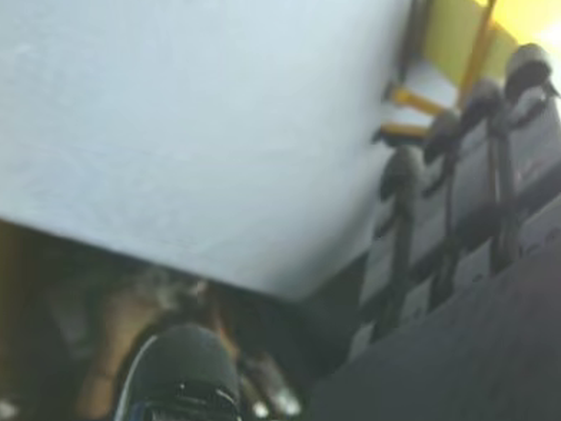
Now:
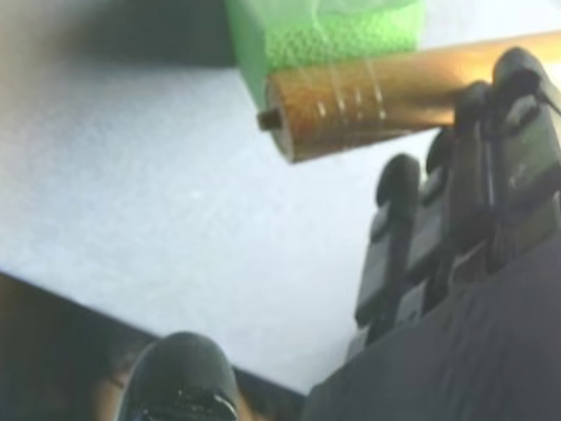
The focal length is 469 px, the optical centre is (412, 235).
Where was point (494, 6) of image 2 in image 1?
out of view
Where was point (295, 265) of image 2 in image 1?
[184, 125]
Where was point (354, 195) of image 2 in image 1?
[230, 33]
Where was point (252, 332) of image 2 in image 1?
[159, 207]
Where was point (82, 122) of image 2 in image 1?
out of view
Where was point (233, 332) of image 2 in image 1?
[137, 208]
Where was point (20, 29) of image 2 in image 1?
out of view
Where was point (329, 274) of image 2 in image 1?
[228, 134]
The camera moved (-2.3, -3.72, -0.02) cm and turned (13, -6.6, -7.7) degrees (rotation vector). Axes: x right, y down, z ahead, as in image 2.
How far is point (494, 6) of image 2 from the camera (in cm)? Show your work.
Match in image 1: out of view, so can't triangulate
Depth ≈ 26.0 cm
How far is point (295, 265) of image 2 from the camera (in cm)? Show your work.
Match in image 1: (184, 125)
Lens distortion: small
With the camera's turn undone = (184, 125) rotated by (-13, 6.6, 7.7) degrees = (262, 212)
Shift in y = 212 − 265 = -53 px
Pixels from centre = 212 − 235 = -23 px
Depth = (focal length × move down − pixels from centre × move ahead) ÷ shift = (469 × (-3.72) − (-23) × (-0.02)) ÷ (-53) = (-1744.68 − 0.46) ÷ (-53) = -1745.14 ÷ (-53) = 32.9 cm
